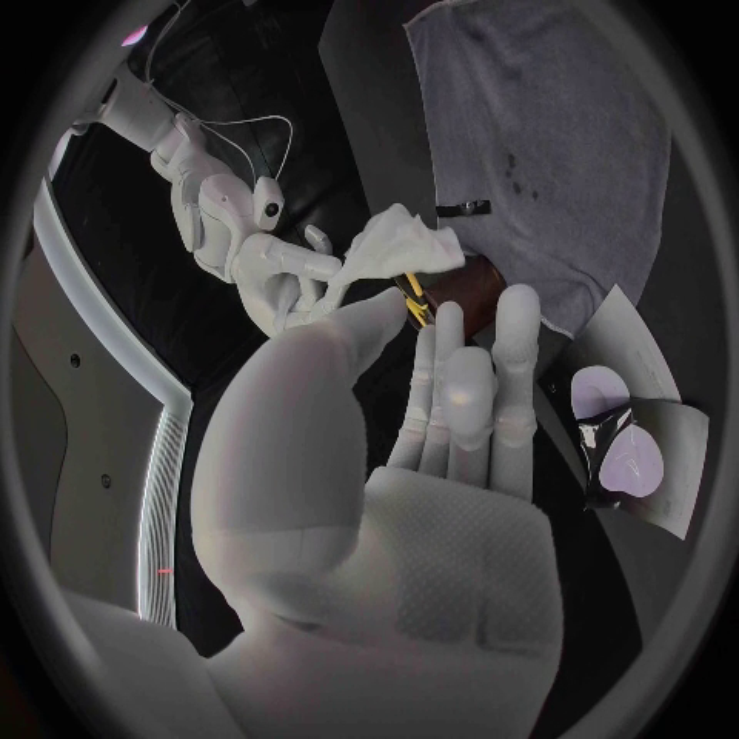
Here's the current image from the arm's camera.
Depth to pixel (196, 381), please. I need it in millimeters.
approx. 1040 mm
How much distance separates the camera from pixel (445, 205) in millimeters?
approx. 280 mm
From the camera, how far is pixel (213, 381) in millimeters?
approx. 1035 mm
